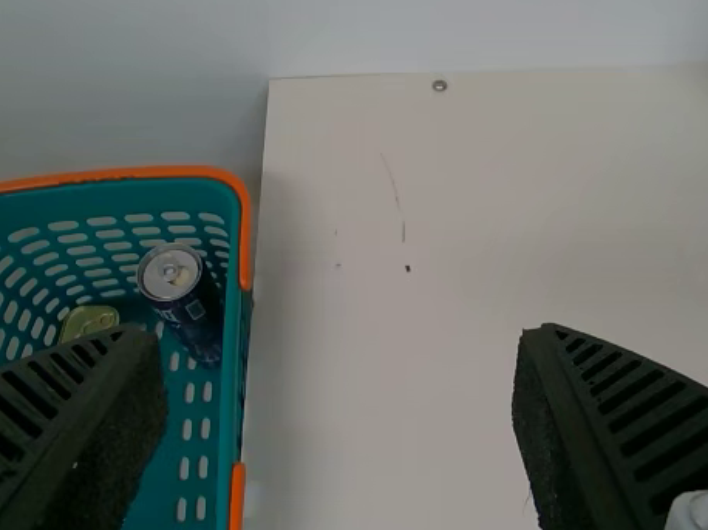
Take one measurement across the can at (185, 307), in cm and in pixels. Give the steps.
Actual size ≈ 5.3 cm
Edge pixels: (165, 322), (216, 284)
Apparent size = √((216 - 165)² + (322 - 284)²) = 64 px
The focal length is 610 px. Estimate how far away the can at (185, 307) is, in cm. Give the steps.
Distance from the camera = focal length · actual size / apparent size = 610 · 5.3 / 64 = 50.5 cm
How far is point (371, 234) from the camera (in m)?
0.523
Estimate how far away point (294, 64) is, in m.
0.594
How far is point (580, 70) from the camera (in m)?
0.600
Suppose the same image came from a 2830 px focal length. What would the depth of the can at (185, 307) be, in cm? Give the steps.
Distance from the camera = focal length · actual size / apparent size = 2830 · 5.3 / 64 = 234.4 cm
